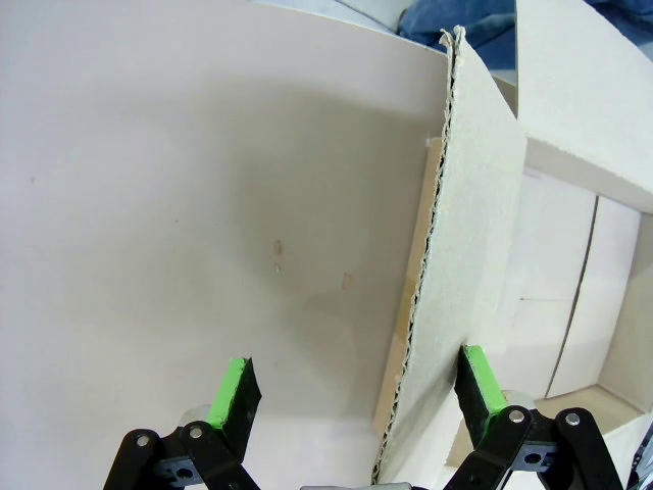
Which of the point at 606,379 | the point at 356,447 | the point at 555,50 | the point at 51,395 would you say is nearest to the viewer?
the point at 555,50

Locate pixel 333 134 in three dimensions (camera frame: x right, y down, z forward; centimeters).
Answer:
(0.5, -8.2, 25.2)

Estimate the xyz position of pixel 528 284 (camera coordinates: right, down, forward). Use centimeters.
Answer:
(19.5, 3.3, 32.2)

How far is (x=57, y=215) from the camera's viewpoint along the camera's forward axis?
0.214 meters

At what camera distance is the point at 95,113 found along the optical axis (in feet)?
0.681

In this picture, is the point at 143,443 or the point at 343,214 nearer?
the point at 143,443

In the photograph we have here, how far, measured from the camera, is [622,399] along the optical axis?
347 mm

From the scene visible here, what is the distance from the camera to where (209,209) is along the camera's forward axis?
9.53 inches

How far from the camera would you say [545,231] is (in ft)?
1.036

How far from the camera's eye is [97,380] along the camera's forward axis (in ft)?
0.799

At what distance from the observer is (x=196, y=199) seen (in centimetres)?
23.8

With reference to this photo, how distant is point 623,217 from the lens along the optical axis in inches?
13.76

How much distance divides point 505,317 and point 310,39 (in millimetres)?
294

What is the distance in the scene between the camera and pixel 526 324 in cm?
33.3

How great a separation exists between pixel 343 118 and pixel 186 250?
0.143 meters

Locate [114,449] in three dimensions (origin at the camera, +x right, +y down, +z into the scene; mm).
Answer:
(-188, 177, 258)

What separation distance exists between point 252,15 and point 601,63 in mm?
261

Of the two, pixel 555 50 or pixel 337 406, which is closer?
pixel 555 50

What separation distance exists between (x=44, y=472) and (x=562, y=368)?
1.924ft

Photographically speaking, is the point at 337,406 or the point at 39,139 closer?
the point at 39,139

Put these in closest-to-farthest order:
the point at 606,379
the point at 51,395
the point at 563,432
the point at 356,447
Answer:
the point at 563,432
the point at 51,395
the point at 356,447
the point at 606,379

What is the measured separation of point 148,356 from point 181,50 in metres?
0.223

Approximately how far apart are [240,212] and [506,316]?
258 mm
